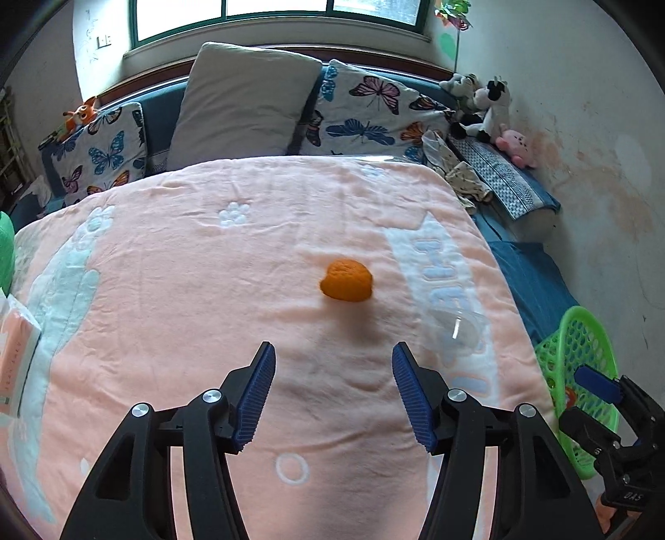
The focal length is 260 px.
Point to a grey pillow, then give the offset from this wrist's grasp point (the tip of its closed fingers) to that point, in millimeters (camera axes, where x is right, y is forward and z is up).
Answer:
(245, 100), offset (-308, 579, 690)

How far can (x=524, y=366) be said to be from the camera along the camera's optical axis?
21.1 centimetres

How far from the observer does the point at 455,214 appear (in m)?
0.33

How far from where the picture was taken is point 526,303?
24.23 inches

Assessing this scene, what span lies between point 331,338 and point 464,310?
0.15 m

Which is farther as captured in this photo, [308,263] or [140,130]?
[140,130]

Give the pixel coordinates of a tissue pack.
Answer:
[17, 357]

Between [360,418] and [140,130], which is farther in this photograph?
[140,130]

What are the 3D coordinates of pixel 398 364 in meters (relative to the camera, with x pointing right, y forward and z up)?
(0.031, 0.110, -0.037)

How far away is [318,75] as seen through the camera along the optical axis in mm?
757

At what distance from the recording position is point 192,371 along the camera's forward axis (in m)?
0.19

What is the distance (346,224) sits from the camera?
0.29 meters

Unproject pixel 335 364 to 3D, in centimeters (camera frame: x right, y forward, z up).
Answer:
(0.3, 20.6, -6.8)

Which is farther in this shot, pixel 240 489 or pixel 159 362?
pixel 159 362

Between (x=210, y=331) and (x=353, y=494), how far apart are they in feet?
0.60

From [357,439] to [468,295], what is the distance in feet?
0.63

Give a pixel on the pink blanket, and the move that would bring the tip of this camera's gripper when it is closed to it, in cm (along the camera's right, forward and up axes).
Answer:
(208, 291), offset (-12.0, 10.0, 2.6)

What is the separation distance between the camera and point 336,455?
164 millimetres

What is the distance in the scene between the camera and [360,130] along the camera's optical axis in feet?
2.79

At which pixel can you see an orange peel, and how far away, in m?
[346,281], 0.228 m

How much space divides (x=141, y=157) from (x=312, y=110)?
746 mm

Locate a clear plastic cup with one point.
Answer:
[455, 326]
